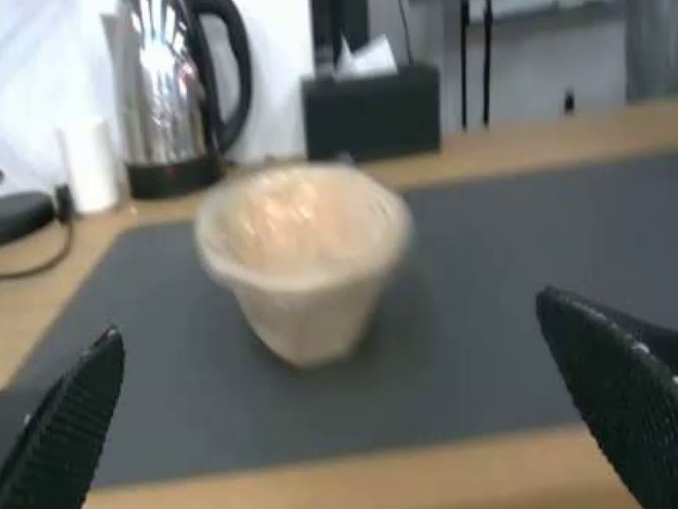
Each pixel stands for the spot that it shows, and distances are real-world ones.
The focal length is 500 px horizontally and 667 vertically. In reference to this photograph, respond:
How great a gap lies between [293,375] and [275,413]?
3.4 centimetres

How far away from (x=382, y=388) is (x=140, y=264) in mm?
311

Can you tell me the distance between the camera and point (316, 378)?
31.4 cm

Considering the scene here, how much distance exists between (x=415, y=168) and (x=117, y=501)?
54.7 centimetres

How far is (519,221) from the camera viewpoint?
50.6cm

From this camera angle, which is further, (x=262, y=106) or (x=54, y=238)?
(x=262, y=106)

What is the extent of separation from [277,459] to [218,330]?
0.140m

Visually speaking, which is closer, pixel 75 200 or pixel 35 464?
pixel 35 464

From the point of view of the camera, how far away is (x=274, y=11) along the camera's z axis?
79.6 cm

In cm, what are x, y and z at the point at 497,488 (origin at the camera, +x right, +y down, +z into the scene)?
(7.2, 8.1, 23.2)

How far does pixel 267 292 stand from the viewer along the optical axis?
272 mm

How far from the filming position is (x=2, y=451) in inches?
2.82

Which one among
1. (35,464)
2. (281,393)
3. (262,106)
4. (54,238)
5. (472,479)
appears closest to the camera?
(35,464)

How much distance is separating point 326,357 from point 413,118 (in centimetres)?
48.0

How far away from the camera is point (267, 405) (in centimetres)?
29.5

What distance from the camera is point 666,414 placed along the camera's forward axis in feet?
0.286

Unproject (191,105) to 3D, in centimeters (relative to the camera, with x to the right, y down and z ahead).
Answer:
(-20.9, -15.8, 69.3)

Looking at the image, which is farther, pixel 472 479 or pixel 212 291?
pixel 212 291

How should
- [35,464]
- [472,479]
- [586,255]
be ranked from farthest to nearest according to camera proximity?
[586,255], [472,479], [35,464]

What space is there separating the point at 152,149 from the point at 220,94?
0.509ft

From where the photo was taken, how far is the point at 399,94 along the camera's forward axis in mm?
735

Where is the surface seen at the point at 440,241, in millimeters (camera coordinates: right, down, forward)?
(94, -8, 481)

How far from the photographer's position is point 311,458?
25.7 centimetres
